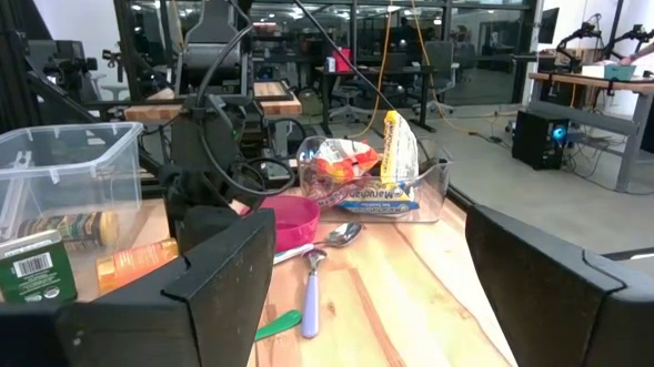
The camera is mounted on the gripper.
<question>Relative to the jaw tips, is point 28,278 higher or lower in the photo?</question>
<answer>Lower.</answer>
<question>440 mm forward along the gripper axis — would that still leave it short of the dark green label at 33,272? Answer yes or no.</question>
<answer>No.</answer>
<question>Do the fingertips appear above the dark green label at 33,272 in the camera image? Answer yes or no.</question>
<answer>Yes.</answer>
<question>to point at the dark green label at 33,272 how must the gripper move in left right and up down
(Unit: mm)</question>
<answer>left 339, then down 183</answer>
